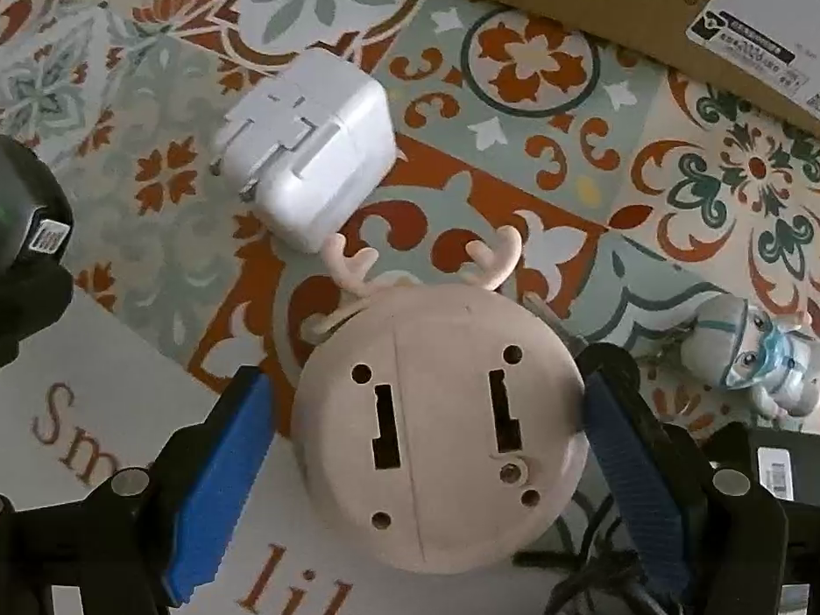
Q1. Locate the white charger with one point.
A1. 317,148

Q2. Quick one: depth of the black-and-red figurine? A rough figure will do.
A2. not found

